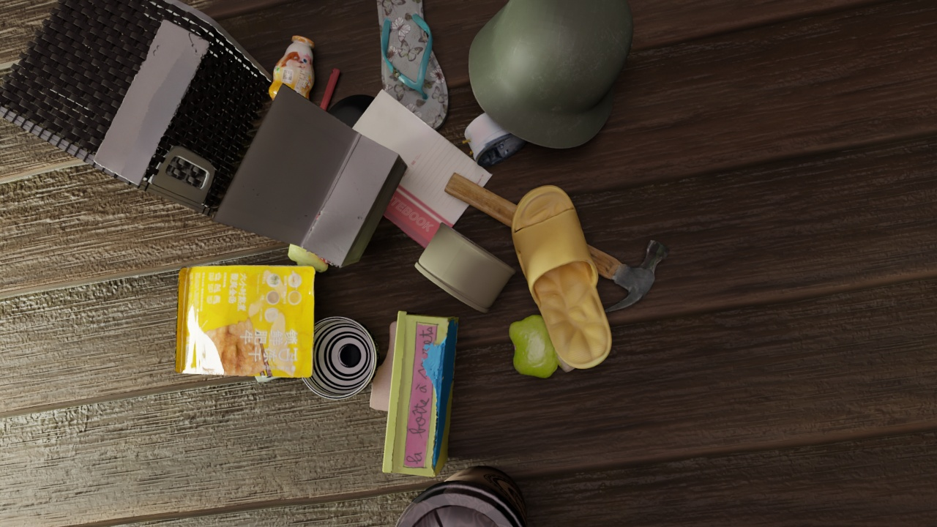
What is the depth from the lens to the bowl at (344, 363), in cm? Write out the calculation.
Opposite edges: (340, 316), (340, 399)
Real span across the line of sight ≈ 12.5 cm
Span in pixels = 399 − 316 = 83 px
Focal length ≈ 670 px
Distance = focal length × real span / span in pixels = 670 × 12.5 / 83 = 100.9 cm
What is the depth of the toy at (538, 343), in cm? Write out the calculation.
Opposite edges: (514, 321), (548, 378)
Real span across the line of sight ≈ 9.5 cm
Span in pixels = √((548 − 514)² + (378 − 321)²) = 66 px
Distance = focal length × real span / span in pixels = 670 × 9.5 / 66 = 96.4 cm
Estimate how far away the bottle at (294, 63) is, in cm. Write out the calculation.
Opposite edges: (300, 35), (300, 95)
Real span across the line of sight ≈ 9.3 cm
Span in pixels = 95 − 35 = 60 px
Distance = focal length × real span / span in pixels = 670 × 9.3 / 60 = 103.9 cm
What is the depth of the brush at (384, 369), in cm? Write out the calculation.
Opposite edges: (392, 322), (383, 411)
Real span across the line of sight ≈ 13.7 cm
Span in pixels = √((392 − 383)² + (411 − 322)²) = 89 px
Distance = focal length × real span / span in pixels = 670 × 13.7 / 89 = 103.1 cm
